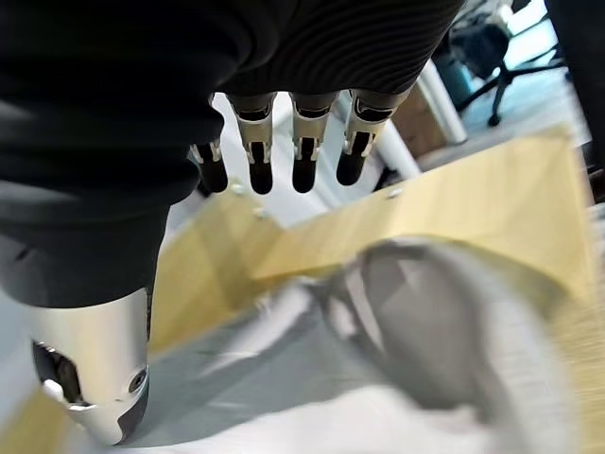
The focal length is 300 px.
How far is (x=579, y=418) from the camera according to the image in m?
0.089

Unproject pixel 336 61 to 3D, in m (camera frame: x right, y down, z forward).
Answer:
(0.012, -0.043, 0.072)

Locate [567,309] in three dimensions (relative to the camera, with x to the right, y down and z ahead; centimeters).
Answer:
(10.4, 2.6, 11.1)

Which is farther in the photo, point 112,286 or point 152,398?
point 152,398

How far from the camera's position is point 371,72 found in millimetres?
78

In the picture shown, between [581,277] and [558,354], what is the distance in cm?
3.5

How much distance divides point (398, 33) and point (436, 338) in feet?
0.363

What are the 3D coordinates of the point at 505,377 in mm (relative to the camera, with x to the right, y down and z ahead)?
(74, 46, 101)

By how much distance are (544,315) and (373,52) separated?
115 mm

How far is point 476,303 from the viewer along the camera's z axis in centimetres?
12.3

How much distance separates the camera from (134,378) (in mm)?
84

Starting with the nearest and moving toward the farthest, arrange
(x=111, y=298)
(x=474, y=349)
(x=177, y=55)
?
(x=177, y=55)
(x=111, y=298)
(x=474, y=349)

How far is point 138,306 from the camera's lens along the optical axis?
0.245 feet

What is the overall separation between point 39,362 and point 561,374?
151mm

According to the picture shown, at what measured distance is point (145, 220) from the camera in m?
0.064

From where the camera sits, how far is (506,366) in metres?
0.103

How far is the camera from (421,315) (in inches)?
5.29

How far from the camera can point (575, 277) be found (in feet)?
0.383

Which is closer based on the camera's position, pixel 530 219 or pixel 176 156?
pixel 176 156

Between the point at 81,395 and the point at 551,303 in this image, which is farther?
the point at 551,303

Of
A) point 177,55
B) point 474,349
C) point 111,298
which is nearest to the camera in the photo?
point 177,55
